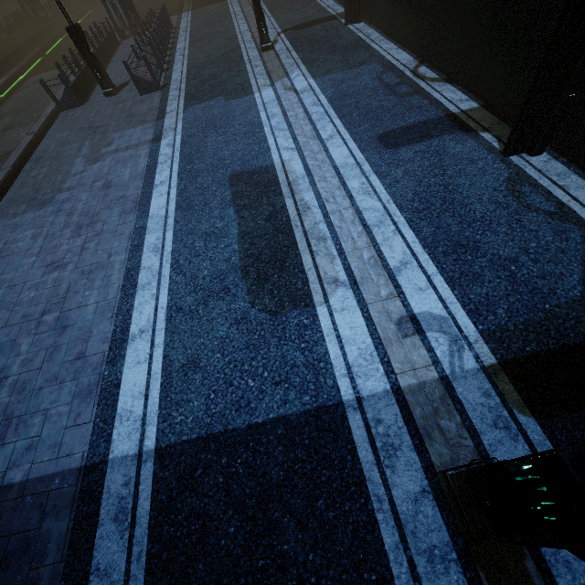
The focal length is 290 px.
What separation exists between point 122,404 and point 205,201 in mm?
5055

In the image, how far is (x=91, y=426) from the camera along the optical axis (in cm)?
460

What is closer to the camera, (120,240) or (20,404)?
(20,404)

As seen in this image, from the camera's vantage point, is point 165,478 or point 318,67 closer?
point 165,478

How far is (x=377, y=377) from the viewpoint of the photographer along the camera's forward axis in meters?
4.29

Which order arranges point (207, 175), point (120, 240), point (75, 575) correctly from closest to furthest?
1. point (75, 575)
2. point (120, 240)
3. point (207, 175)

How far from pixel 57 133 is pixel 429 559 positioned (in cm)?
1722

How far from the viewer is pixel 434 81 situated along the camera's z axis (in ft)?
29.8

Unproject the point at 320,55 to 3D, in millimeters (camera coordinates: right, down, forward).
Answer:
(1152, -9801, 12086)

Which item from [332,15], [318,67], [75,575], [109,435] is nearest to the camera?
[75,575]

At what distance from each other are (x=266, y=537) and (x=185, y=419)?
1897 mm

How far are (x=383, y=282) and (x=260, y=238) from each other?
2.82m

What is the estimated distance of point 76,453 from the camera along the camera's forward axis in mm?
4395

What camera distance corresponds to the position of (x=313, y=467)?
3768mm

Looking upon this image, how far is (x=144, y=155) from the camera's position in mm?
9625

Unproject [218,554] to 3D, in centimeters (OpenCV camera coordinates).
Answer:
(-86, 307, 343)

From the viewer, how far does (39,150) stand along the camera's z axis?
37.6 feet

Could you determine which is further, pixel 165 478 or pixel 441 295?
pixel 441 295

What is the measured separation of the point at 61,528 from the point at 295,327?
13.6 ft

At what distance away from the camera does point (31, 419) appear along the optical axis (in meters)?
4.86

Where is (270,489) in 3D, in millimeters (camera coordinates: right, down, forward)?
(-284, 2499, 3711)

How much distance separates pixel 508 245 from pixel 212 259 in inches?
223

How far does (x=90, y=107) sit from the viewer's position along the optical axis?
13328mm
